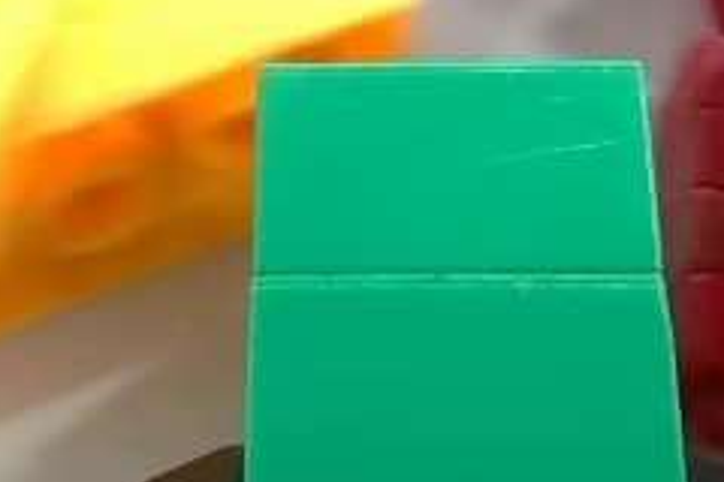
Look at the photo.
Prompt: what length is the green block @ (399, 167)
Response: I'd put the green block @ (399, 167) at 1.2 inches.

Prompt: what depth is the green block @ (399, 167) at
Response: Around 3.6 inches.

